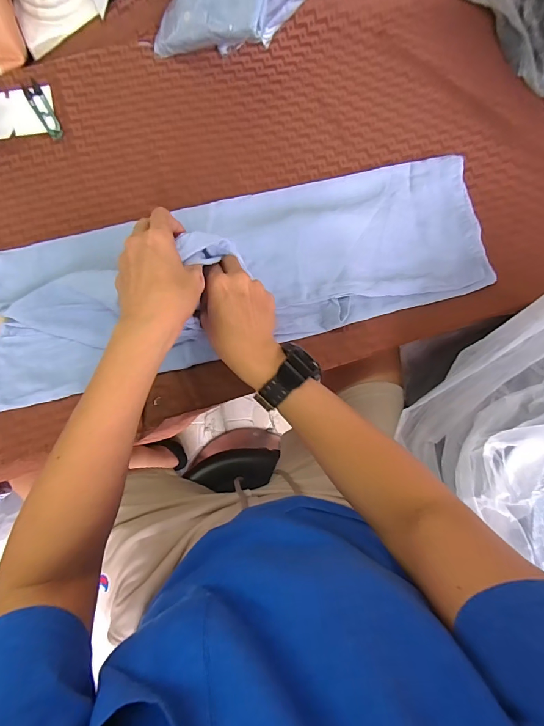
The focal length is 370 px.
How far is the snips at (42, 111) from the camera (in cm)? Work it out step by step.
Endpoints: (32, 83), (60, 139)
Real span ≈ 8.8 cm
Apparent span = √((60 - 32)² + (139 - 83)²) = 63 px
Depth = focal length × real span / apparent span = 370 × 8.8 / 63 = 51.7 cm
